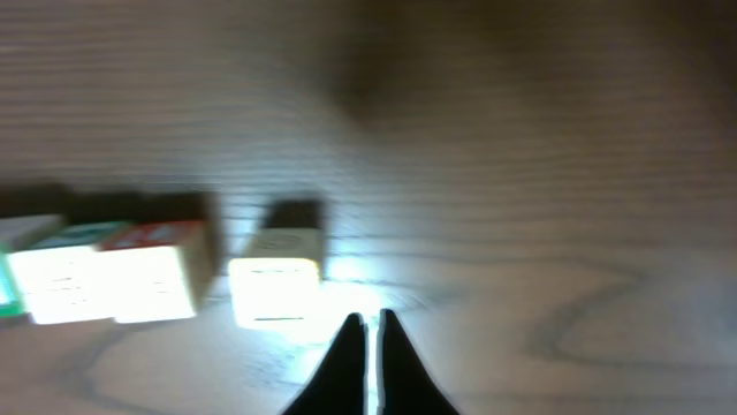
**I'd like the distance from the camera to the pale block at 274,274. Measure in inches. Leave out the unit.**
5.6

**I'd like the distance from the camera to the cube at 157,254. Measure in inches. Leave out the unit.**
5.4

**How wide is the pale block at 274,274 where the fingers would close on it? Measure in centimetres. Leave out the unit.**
3.5

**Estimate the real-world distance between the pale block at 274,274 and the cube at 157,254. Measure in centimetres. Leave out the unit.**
4.3

